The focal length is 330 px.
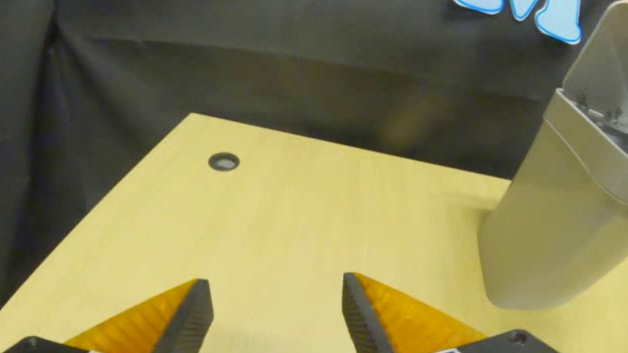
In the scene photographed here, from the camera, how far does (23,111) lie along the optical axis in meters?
0.52

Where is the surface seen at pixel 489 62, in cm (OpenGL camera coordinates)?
(31.7, 21.3, -47.5)

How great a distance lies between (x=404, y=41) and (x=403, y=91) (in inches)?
4.02

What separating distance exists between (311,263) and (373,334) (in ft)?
1.03

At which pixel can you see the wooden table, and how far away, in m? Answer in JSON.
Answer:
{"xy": [268, 215], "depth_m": 0.450}

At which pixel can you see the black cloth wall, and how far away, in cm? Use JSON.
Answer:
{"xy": [188, 26], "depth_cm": 50.4}

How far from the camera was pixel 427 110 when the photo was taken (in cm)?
55.3

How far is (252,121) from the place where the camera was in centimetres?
62.6

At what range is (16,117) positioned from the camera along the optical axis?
508mm

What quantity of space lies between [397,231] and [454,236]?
102mm

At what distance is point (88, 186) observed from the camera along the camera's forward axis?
83.7 cm

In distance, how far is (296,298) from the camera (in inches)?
13.69

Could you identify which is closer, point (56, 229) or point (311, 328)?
point (311, 328)

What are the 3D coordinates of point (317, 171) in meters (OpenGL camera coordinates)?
(0.006, 0.008, -0.539)

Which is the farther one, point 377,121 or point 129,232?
point 377,121

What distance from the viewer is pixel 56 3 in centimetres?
47.4

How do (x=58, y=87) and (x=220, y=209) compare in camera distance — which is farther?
(x=58, y=87)

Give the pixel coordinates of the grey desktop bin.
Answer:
[563,228]

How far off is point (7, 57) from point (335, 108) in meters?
0.75

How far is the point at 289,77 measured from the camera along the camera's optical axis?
554mm
